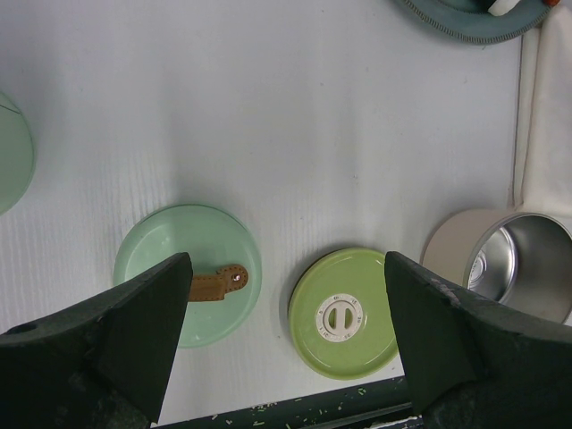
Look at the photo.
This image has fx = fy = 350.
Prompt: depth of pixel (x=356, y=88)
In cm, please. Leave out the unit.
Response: 29.2

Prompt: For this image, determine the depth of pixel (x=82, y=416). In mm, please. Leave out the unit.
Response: 74

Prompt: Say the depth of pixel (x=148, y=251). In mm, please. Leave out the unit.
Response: 242

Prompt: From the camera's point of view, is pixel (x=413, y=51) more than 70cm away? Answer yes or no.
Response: no

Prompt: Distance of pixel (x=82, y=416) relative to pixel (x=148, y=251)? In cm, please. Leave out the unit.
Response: 17.8

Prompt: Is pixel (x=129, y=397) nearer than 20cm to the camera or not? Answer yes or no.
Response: yes

